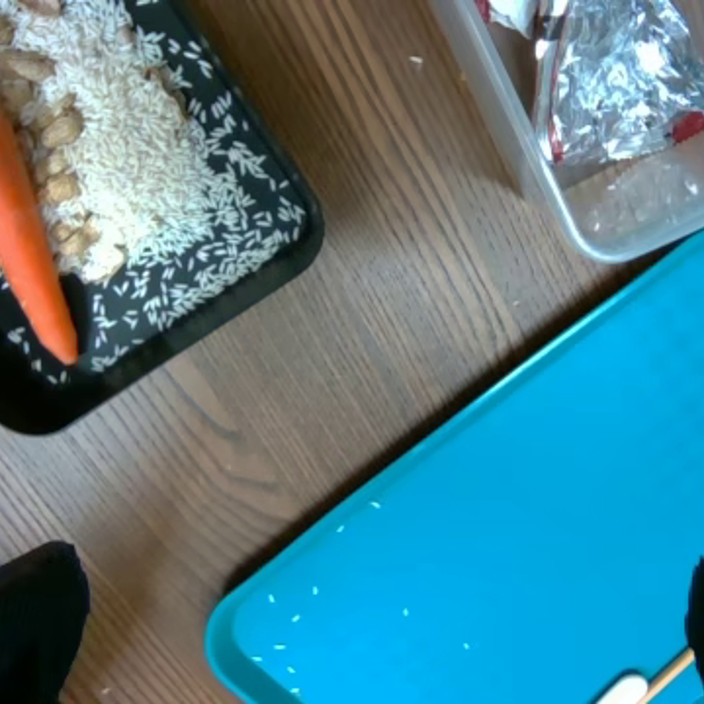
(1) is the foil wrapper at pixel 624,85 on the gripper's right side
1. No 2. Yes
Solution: 2.
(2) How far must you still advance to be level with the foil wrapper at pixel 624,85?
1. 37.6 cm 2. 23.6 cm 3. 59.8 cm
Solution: 2.
